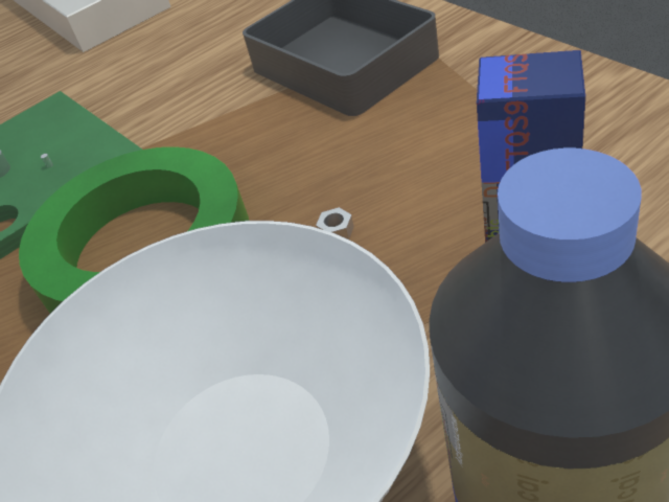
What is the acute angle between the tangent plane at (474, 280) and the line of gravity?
37°
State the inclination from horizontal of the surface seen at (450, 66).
2°
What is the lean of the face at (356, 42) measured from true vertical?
90°
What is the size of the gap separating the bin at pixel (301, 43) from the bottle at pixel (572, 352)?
8.9 inches
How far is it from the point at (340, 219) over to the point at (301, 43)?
7.5 inches
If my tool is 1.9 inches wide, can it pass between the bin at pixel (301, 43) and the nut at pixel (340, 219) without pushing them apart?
Yes
